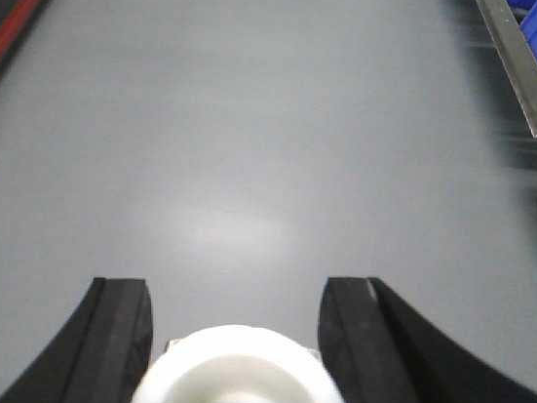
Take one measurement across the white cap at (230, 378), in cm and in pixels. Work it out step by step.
True size ≈ 4.0 cm
Edge pixels: (143, 378), (330, 378)
Apparent size = 330 - 143 = 187 px
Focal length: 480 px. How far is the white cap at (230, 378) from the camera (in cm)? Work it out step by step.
Depth = focal length × true size / apparent size = 480 × 4.0 / 187 = 10.3 cm
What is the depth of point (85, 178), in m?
1.476
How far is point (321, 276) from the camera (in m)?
1.266
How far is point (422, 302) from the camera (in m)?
1.234
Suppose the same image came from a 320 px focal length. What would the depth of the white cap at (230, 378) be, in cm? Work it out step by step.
Depth = focal length × true size / apparent size = 320 × 4.0 / 187 = 6.8 cm
